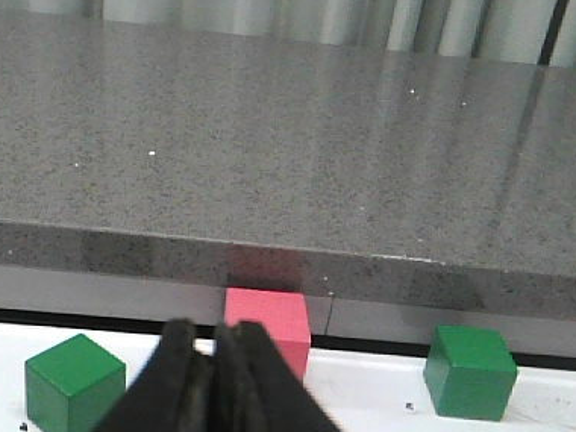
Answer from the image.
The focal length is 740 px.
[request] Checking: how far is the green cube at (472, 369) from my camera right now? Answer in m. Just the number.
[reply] 0.546
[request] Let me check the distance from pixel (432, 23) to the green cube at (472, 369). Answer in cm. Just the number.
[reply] 75.0
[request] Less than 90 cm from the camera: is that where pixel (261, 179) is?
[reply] Yes
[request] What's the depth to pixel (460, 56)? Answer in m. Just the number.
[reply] 1.159
